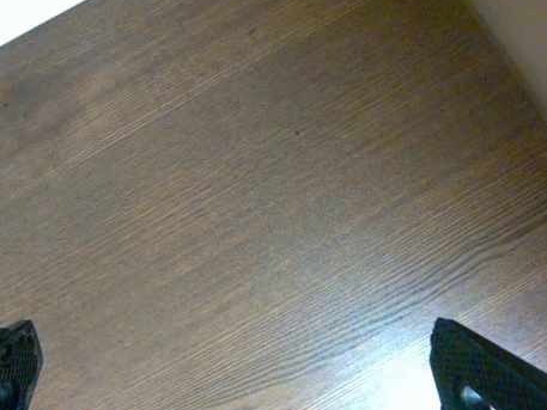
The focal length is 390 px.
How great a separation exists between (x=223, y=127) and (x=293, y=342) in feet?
0.681

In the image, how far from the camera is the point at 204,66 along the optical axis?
0.374m

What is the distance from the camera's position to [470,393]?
87 mm

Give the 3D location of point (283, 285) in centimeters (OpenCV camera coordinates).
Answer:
(0.7, 7.2, 35.4)

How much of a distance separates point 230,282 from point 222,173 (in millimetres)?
101

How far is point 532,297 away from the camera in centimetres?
37.1

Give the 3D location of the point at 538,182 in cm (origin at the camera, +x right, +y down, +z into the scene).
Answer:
(24.1, -2.1, 38.6)

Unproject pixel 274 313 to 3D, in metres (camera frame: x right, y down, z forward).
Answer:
(0.000, 0.097, 0.350)

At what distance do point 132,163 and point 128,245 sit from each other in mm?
78

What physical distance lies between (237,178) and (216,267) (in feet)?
0.276

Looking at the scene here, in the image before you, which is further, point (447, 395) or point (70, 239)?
point (70, 239)

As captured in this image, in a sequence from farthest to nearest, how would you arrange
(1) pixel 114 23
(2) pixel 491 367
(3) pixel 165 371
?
(1) pixel 114 23
(3) pixel 165 371
(2) pixel 491 367

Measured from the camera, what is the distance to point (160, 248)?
0.348 m

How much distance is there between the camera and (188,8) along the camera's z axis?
1.245ft

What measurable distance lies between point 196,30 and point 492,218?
1.086 ft

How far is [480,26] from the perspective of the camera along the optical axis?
40.2 centimetres

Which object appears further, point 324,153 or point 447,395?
point 324,153

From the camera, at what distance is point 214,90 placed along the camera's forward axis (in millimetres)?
371

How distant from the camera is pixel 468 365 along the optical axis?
86 millimetres

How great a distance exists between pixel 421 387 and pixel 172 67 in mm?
371

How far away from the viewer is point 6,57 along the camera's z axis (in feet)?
1.172

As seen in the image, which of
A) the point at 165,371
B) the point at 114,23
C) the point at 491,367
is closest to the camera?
the point at 491,367

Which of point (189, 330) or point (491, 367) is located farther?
point (189, 330)
